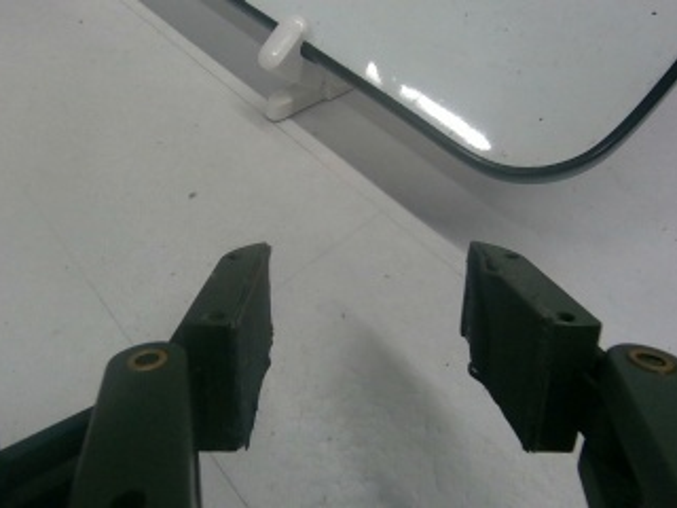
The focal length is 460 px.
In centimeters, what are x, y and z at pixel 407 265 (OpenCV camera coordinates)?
(2.3, 0.4, 15.4)

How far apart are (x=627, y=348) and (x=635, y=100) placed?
86 millimetres

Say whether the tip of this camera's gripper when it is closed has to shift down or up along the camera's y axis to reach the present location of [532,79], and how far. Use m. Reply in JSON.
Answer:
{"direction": "up", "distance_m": 0.058}

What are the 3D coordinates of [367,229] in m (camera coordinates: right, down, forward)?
(0.010, -0.009, 0.162)

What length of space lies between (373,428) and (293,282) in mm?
51

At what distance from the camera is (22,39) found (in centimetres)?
21.6

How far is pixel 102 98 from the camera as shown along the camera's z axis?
7.66 inches

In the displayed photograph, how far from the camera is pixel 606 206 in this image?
0.17 metres

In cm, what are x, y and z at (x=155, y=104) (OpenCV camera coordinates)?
(-7.8, -6.4, 19.4)

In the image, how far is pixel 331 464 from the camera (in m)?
0.12

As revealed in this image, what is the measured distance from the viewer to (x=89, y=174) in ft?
0.56

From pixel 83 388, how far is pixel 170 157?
0.09m

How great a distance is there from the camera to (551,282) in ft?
0.27

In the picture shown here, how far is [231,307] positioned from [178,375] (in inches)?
0.60

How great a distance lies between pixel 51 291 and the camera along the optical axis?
141mm

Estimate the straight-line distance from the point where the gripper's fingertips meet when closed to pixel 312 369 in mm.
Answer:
36

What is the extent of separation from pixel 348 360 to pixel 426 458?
33mm

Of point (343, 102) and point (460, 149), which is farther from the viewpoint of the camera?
point (343, 102)

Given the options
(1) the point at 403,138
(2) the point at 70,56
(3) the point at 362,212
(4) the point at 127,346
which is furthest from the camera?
(2) the point at 70,56

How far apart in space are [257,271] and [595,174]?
15.7cm

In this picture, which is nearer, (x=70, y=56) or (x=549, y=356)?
(x=549, y=356)

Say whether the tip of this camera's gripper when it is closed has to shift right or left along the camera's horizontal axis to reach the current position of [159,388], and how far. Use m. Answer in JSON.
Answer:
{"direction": "left", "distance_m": 0.030}

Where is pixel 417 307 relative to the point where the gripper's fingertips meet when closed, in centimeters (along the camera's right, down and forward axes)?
(1.9, 1.1, 3.3)

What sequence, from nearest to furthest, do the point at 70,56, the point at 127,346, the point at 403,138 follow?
1. the point at 127,346
2. the point at 403,138
3. the point at 70,56

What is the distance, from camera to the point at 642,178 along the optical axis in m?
0.18

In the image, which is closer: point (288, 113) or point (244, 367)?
point (244, 367)

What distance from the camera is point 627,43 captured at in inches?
4.97
